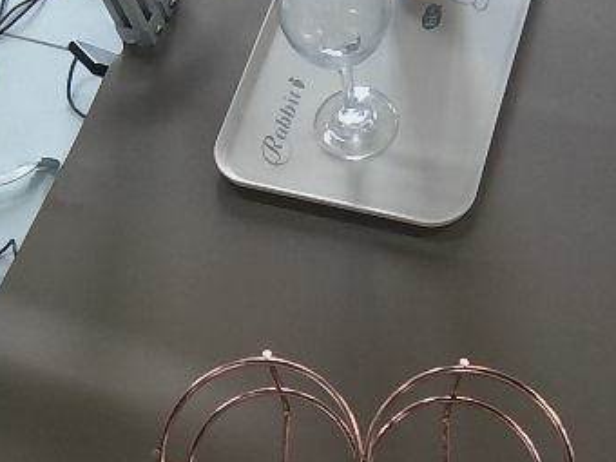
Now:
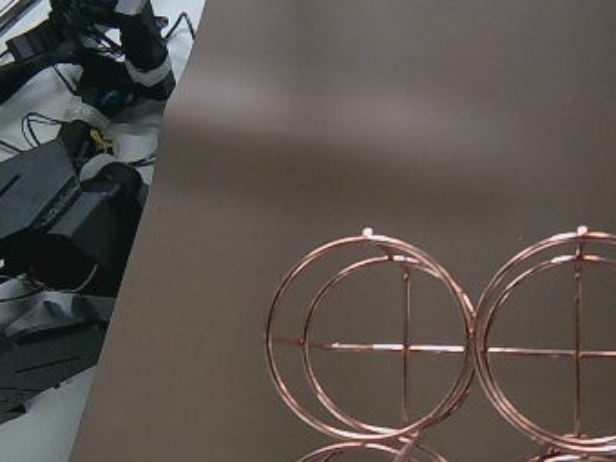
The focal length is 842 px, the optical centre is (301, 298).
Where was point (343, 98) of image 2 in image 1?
[129, 358]
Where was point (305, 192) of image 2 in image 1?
[78, 443]
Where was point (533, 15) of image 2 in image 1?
[306, 310]
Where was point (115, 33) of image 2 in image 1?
out of view
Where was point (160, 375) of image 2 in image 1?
out of view
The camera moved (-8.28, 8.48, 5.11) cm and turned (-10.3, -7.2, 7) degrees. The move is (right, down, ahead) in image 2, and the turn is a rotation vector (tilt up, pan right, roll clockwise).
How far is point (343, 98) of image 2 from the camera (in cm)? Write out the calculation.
Match in image 1: (129, 358)
Lens distortion: small
With the camera's turn undone = (129, 358) rotated by (10.3, 7.2, -7) degrees = (236, 220)
Disparity in y = 220 - 98 = 122 px
Pixels from centre = 220 - 298 = -78 px
Depth = (focal length * move down - pixels from centre * move ahead) / disparity = (842 * 8.48 - (-78) * 5.11) / 122 = (7140.16 - (-398.58)) / 122 = 7538.74 / 122 = 61.8 cm
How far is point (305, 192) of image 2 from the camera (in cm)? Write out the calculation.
Match in image 1: (78, 443)
Lens distortion: small
With the camera's turn undone = (78, 443) rotated by (10.3, 7.2, -7) degrees = (200, 307)
Disparity in y = 307 - 192 = 115 px
Pixels from centre = 307 - 298 = 9 px
Depth = (focal length * move down - pixels from centre * move ahead) / disparity = (842 * 8.48 - 9 * 5.11) / 115 = (7140.16 - 45.99) / 115 = 7094.17 / 115 = 61.7 cm
